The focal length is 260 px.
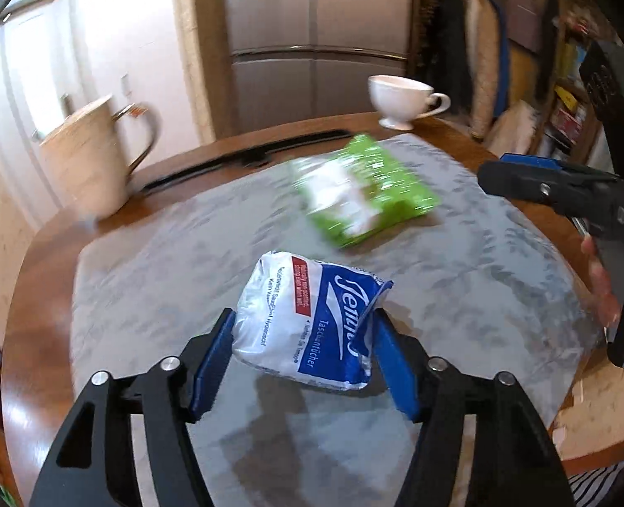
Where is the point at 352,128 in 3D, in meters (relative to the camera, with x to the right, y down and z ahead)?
(0.055, -0.166, 0.309)

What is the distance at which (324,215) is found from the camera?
16.5 cm

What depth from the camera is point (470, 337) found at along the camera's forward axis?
130 millimetres

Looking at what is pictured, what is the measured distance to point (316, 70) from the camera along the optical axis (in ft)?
2.573

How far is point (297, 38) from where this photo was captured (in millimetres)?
685

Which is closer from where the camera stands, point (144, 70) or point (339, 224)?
point (339, 224)

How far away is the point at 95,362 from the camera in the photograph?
0.111 metres

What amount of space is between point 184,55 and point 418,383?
1332 millimetres

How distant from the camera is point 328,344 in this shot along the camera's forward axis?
9.5 cm

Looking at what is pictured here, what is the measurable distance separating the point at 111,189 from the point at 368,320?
24.6 cm

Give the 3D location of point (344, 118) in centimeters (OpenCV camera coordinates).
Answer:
(4.8, -19.6, 33.4)

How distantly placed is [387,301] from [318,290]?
0.213 ft

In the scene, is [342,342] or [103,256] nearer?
[342,342]

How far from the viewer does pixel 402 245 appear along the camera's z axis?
0.177m

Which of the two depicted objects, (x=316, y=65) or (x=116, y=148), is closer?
(x=116, y=148)

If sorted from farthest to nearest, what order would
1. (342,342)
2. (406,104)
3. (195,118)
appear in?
1. (195,118)
2. (406,104)
3. (342,342)

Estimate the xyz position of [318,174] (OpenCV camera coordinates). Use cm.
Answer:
(0.5, -5.6, 17.5)

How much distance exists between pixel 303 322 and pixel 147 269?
13.5cm

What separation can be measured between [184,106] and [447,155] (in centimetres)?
123.8

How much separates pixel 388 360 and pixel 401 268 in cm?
8.9

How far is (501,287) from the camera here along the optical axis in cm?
15.1

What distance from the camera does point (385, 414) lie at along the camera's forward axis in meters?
0.106

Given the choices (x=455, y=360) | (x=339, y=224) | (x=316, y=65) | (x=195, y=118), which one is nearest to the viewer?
(x=455, y=360)
